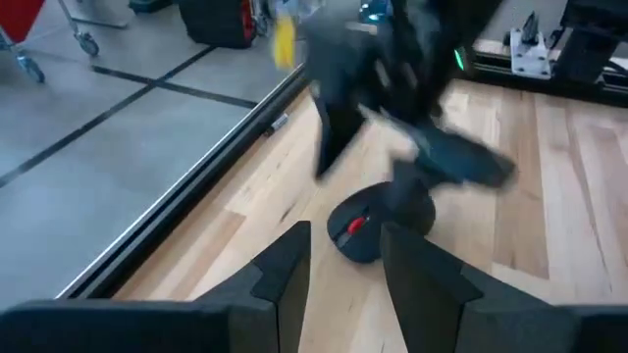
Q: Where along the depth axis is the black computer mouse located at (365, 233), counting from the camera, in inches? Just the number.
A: 10.3
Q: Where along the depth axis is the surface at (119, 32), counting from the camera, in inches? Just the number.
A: 109.0
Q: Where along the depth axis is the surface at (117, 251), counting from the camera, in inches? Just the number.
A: 10.3
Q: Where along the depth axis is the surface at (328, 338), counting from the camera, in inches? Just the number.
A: 9.0
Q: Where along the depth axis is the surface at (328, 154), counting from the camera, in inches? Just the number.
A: 11.1
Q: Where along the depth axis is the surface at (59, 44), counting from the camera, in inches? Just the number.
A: 98.5
